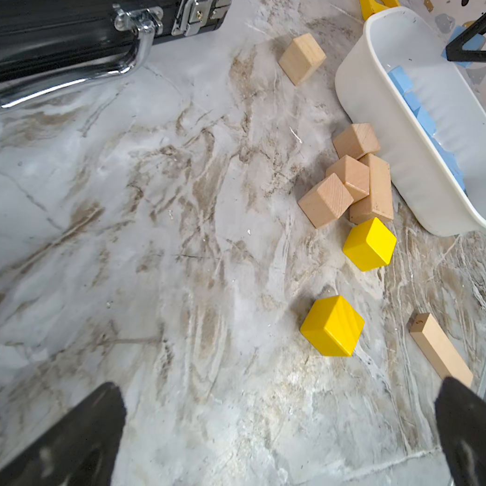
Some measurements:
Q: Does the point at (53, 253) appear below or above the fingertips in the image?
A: above
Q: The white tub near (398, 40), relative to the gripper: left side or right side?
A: right
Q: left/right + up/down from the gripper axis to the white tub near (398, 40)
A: right by 14.9 cm; up by 9.6 cm
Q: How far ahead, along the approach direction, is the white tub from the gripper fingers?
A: 38.4 cm
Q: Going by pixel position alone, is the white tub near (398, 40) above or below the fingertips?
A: above
